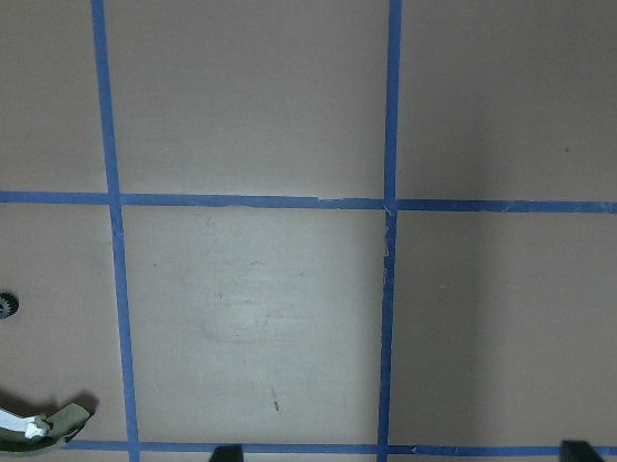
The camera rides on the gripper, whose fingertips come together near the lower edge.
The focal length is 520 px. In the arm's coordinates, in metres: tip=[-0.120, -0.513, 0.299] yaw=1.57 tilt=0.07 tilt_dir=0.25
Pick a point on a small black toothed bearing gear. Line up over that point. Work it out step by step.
Small black toothed bearing gear: pixel (7, 301)
Spot straight below the gripper: (368, 271)
Offset right in the image ≈ -0.326 m
Offset up in the image ≈ -0.020 m
Image right, in the arm's axes = (cos(yaw), sin(yaw)) = (cos(1.57), sin(1.57)) = (0.001, 1.000)
Image up, in the arm's axes = (-sin(yaw), cos(yaw)) = (-1.000, 0.001)
Move = offset right × image right + offset up × image up = -0.326 × (0.001, 1.000) + (-0.020) × (-1.000, 0.001) = (0.020, -0.326) m
Goal = tip + move = (-0.120, -0.513) + (0.020, -0.326) = (-0.100, -0.839) m
Length of the move = √(0.020² + (-0.326)²) = 0.327 m
Lined up to begin with (within 0.02 m)? 0.327 ≥ 0.02, so no
